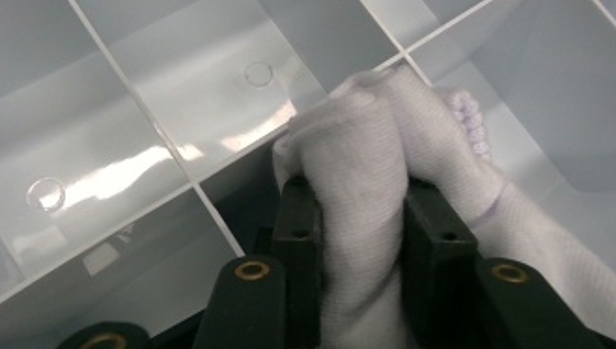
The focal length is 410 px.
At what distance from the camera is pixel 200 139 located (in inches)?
9.72

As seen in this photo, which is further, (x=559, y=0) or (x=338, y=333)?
(x=559, y=0)

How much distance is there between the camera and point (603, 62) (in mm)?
219

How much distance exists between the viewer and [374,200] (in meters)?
0.09

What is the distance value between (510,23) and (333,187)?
0.733 feet

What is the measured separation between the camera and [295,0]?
241 millimetres

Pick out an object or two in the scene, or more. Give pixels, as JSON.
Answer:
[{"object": "divider wall", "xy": [154, 139]}]

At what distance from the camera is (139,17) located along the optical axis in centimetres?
25.1

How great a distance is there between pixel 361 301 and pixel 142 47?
23.1 centimetres

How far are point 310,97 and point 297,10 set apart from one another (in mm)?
53

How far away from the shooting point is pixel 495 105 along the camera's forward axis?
28.6cm

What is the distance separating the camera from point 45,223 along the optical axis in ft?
0.72

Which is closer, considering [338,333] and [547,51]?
[338,333]

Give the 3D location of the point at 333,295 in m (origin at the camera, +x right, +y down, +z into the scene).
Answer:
(0.006, 0.027, 0.089)

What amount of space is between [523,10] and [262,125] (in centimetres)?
17.2

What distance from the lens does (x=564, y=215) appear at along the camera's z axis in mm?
263

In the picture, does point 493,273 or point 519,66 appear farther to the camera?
point 519,66

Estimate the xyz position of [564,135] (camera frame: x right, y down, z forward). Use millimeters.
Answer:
(169, -26, 262)
